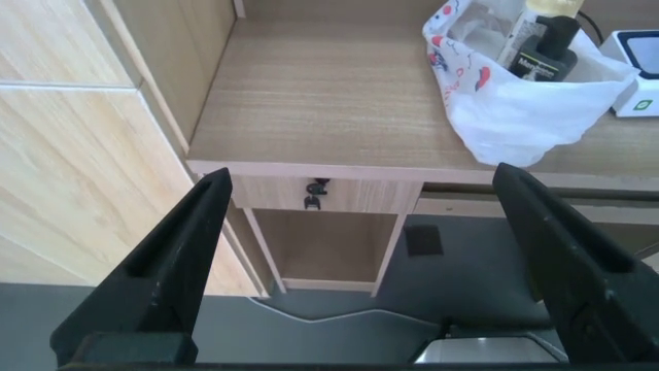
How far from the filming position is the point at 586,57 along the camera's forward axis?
16.62 inches

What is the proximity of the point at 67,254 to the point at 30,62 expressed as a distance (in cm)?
60.1

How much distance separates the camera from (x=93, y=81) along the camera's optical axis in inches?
13.04

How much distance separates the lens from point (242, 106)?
475mm

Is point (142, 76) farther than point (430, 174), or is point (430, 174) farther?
point (430, 174)

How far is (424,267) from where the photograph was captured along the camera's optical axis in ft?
3.608

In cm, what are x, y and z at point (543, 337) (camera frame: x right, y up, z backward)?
(62.9, -42.5, -98.9)

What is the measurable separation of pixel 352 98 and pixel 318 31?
0.176 m

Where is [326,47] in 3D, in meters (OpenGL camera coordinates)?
(-0.004, 0.236, -0.552)

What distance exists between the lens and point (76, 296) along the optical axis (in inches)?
42.35

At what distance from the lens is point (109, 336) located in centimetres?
6.5

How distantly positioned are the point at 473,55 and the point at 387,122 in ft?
0.424

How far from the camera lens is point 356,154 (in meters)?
0.431

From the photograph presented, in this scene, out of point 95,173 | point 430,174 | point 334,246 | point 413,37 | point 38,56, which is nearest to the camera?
point 38,56

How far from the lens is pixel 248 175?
46.2cm

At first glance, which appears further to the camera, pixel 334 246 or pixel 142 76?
pixel 334 246

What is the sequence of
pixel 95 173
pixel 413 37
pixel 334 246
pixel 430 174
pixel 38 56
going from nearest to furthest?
1. pixel 38 56
2. pixel 430 174
3. pixel 95 173
4. pixel 413 37
5. pixel 334 246

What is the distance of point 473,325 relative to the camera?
100.1 cm

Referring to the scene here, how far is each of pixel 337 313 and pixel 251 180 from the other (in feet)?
2.239

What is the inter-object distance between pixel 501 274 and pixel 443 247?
0.644 feet

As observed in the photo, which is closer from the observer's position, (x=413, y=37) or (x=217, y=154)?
(x=217, y=154)

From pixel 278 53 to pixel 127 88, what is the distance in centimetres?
26.8

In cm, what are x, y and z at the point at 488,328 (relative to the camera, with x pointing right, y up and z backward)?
(47.3, -40.2, -100.1)
